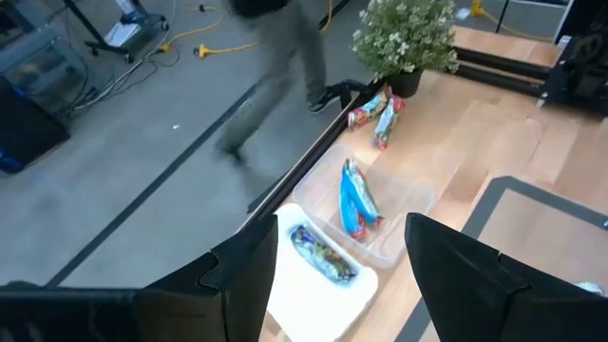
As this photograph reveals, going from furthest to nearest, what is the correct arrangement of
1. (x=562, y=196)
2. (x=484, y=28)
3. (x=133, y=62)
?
(x=133, y=62) → (x=484, y=28) → (x=562, y=196)

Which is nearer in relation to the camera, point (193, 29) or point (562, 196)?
point (562, 196)

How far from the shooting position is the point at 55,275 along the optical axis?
167.4cm

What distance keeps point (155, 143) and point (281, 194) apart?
1.832 meters

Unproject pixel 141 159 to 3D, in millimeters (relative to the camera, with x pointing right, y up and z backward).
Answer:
(-1120, 101, -2066)

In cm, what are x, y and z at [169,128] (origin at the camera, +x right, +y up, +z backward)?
(-97.8, 32.3, -218.3)

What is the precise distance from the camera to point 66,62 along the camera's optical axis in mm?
2606

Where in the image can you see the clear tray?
(399, 237)

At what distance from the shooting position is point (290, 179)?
0.624 meters

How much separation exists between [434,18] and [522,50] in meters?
0.323

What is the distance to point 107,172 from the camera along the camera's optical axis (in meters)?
2.062

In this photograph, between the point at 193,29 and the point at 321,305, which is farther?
the point at 193,29

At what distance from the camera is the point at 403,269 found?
19.41 inches

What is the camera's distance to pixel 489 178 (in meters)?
0.551

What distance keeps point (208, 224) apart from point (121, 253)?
1.677ft

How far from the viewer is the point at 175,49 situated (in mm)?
2787

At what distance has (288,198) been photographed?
61.2cm

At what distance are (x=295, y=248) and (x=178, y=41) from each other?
295.6 cm

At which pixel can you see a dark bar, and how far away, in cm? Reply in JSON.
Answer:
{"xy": [323, 256], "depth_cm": 50.6}
